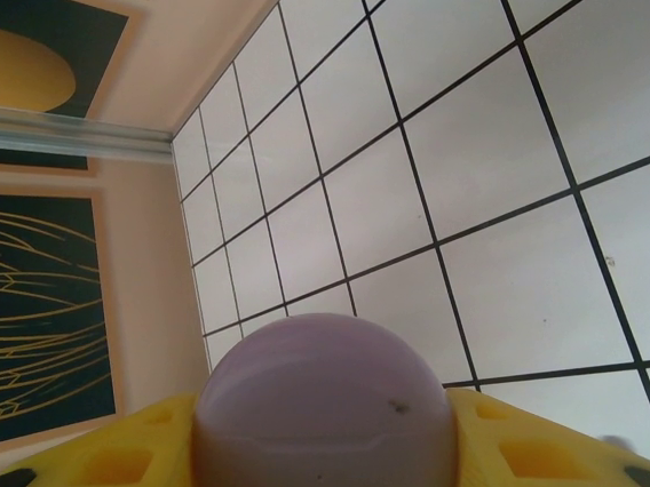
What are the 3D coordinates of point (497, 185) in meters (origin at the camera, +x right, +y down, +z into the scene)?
(0.112, -0.037, 0.297)

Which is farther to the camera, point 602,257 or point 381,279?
point 381,279

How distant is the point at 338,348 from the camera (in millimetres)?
83

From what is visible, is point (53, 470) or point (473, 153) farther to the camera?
point (473, 153)

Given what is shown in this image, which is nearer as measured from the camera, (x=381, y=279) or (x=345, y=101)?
(x=381, y=279)

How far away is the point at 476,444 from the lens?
0.074m

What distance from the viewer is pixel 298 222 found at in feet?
1.497

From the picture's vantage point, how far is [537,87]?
27.6 cm

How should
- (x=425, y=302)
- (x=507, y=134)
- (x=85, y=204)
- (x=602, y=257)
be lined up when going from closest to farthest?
(x=602, y=257) < (x=507, y=134) < (x=425, y=302) < (x=85, y=204)

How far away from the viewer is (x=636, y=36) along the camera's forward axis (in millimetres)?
238

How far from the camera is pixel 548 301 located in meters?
0.273

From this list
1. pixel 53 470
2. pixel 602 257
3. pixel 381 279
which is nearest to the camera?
pixel 53 470

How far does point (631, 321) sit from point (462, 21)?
0.713 feet

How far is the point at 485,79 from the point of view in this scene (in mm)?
301

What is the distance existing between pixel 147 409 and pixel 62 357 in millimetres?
586

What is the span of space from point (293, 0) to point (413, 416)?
1.526ft

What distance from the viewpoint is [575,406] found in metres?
0.262

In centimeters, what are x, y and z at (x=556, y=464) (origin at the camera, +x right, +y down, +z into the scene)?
(3.2, 3.1, 6.3)

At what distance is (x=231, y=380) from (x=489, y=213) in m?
0.256

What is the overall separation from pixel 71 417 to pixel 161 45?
1.561ft

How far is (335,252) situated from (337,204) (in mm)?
44

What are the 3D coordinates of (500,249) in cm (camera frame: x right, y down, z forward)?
(11.4, 0.4, 29.5)

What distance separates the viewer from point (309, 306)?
44.5 centimetres
